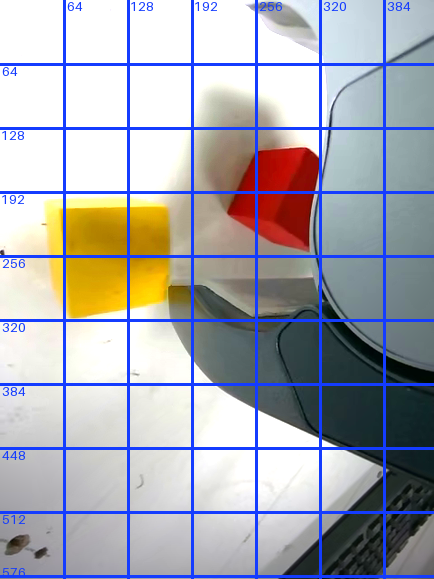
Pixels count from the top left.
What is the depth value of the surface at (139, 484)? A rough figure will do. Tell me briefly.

The depth is 20 centimeters.

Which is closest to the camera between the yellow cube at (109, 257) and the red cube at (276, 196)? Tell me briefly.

Pretty sure it's the yellow cube.

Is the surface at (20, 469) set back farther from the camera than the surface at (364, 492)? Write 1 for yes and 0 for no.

0

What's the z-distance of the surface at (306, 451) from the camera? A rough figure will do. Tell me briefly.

About 29 centimeters.

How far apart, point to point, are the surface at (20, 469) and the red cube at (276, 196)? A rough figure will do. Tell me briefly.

Just about 17 centimeters.

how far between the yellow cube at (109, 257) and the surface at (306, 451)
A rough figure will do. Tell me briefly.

Straight line: 24 centimeters.

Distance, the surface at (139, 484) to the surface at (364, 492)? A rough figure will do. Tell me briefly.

28 centimeters

